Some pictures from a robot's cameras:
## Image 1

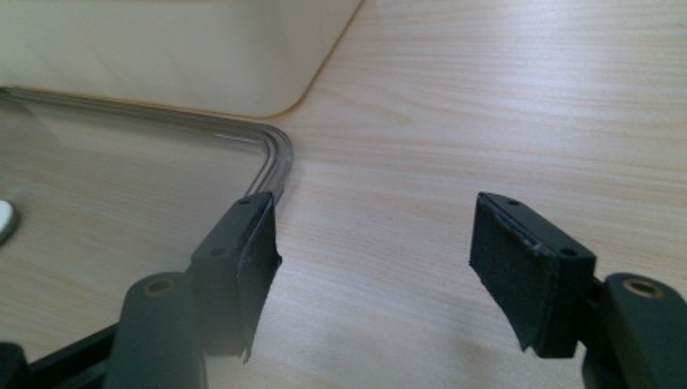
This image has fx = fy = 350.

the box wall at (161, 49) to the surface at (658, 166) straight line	24.1 centimetres
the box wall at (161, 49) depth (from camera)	18.2 centimetres
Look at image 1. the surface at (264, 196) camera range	9.5 centimetres
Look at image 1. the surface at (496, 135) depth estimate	17.6 centimetres
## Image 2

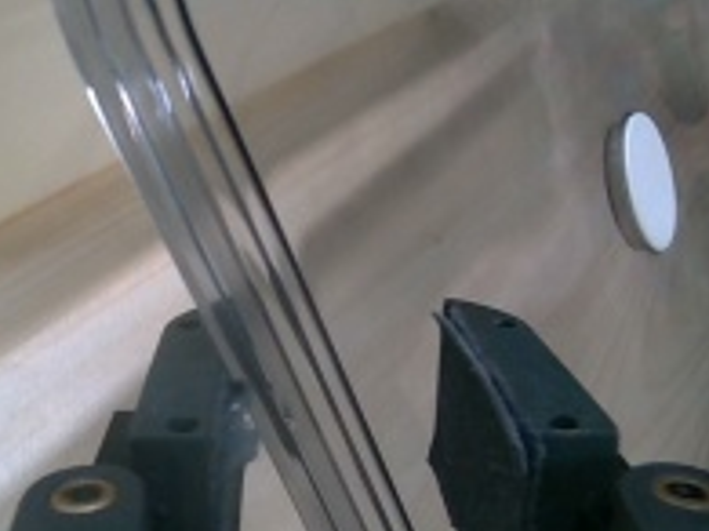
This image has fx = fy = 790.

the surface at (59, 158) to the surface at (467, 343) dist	11.6 centimetres
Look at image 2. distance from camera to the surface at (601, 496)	7.6 centimetres
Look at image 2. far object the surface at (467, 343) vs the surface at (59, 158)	the surface at (59, 158)
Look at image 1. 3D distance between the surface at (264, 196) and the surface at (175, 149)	13.7 centimetres
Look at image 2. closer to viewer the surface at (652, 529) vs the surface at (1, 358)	the surface at (652, 529)
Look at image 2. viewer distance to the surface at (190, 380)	8.4 centimetres
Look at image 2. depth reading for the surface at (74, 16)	7.4 centimetres
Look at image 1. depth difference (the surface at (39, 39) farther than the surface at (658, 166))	5.9 centimetres
